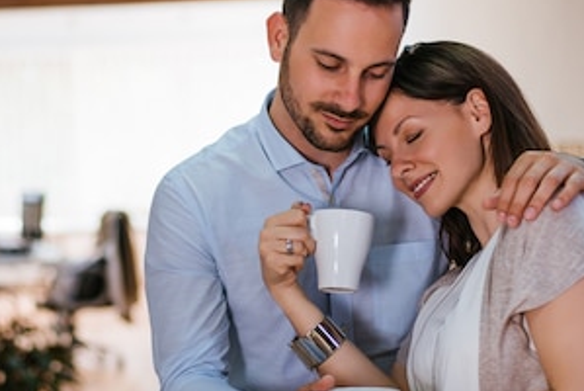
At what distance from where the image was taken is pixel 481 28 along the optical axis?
29.3 ft

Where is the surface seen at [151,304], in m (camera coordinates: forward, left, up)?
(2.15, 0.20, -0.15)

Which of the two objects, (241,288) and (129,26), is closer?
(241,288)

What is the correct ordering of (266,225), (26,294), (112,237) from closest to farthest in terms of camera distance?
(266,225) → (112,237) → (26,294)

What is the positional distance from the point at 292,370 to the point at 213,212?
0.26 meters

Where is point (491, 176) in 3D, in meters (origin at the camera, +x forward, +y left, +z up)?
(2.03, -0.26, 0.02)

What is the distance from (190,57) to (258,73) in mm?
610

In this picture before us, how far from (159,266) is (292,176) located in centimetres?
24

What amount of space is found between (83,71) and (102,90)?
9.3 inches

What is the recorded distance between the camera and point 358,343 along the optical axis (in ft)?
7.37

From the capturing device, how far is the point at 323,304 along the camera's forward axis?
7.32 ft

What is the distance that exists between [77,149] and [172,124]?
0.86 metres

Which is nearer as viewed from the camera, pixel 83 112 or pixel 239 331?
pixel 239 331

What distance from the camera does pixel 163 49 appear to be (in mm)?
13160

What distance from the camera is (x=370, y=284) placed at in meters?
2.24

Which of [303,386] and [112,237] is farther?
[112,237]

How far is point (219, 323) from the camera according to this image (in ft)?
7.03

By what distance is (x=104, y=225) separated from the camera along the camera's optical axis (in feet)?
30.0

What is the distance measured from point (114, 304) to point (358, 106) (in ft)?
23.6

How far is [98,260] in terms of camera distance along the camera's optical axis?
9.21 metres

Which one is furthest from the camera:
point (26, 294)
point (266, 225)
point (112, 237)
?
point (26, 294)

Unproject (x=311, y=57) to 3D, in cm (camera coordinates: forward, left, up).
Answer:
(204, -3, 18)

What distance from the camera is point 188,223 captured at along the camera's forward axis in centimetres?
216
